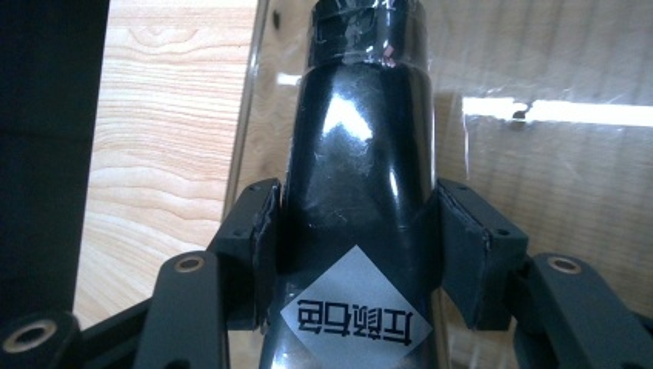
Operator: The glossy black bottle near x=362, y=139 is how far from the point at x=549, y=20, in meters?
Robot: 0.106 meters
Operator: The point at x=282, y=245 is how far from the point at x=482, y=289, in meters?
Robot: 0.047 meters
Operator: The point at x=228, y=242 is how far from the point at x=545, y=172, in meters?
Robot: 0.126 meters
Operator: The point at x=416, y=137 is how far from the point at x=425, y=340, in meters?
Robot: 0.047 meters
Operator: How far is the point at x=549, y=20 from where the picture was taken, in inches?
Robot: 5.1 inches
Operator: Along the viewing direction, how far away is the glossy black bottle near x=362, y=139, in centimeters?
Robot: 8.1 centimeters
